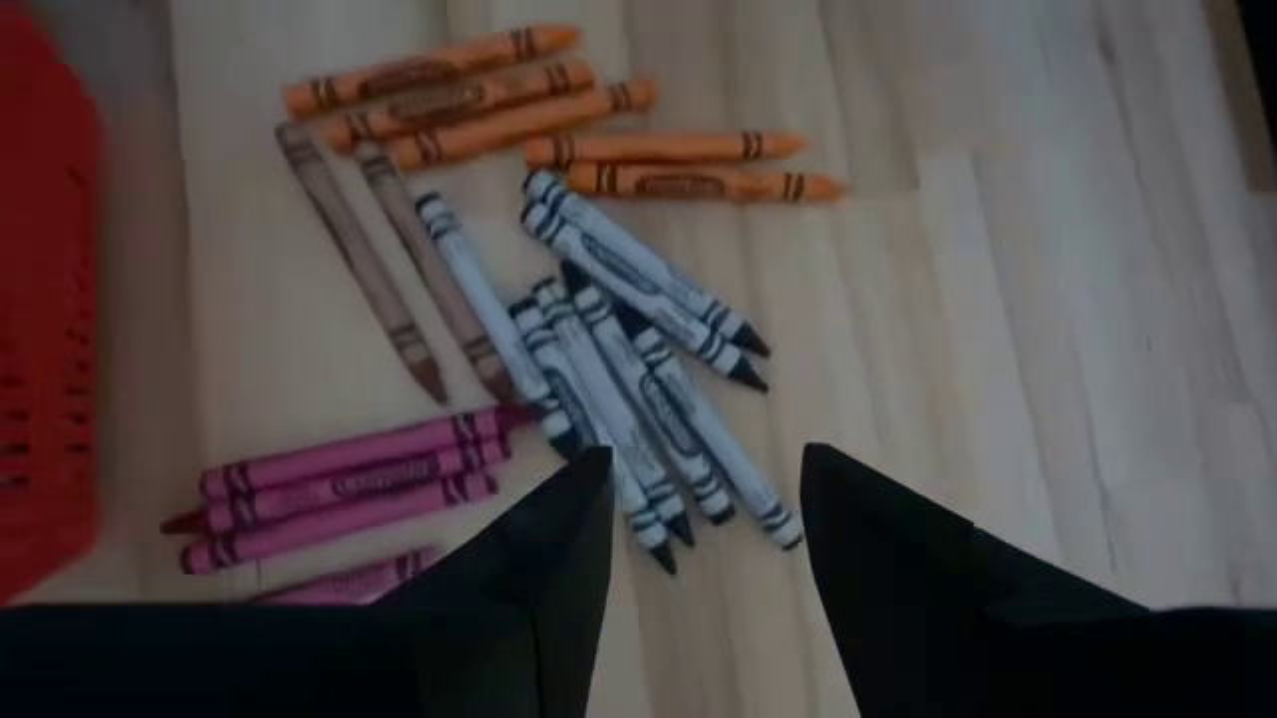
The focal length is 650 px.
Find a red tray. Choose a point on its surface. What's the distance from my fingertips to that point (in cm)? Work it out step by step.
Where the fingertips would meet: pixel (710, 473), depth ≈ 10.9 cm
Red tray: pixel (40, 300), depth ≈ 14.4 cm
Forward = object depth - fingertip depth = 14.4 - 10.9 = 3.5 cm
Right of the fingertips ≈ -14.7 cm
Down from the fingertips ≈ -3.3 cm
Total distance = √(forward² + right² + down²) = √(3.5² + (-14.7)² + (-3.3)²) = 15.5 cm
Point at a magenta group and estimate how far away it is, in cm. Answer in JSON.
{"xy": [340, 489], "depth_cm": 17.4}
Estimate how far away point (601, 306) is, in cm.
19.3
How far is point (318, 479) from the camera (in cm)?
17.4
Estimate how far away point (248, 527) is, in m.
0.170
